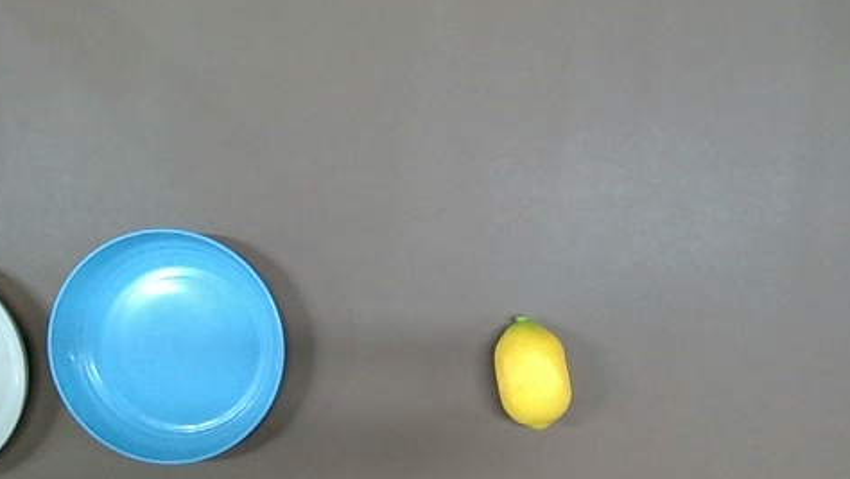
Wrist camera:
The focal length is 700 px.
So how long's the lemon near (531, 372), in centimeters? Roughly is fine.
It comes to about 9 centimeters.
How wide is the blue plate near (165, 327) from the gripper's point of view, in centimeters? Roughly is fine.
Best guess: 20 centimeters.
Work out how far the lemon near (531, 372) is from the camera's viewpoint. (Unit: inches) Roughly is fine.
It's 21 inches away.
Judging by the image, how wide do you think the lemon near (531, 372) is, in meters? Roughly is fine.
roughly 0.05 meters
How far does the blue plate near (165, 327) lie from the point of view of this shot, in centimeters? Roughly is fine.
59 centimeters, roughly.
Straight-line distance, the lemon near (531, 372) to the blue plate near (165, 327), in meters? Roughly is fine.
Close to 0.32 meters.
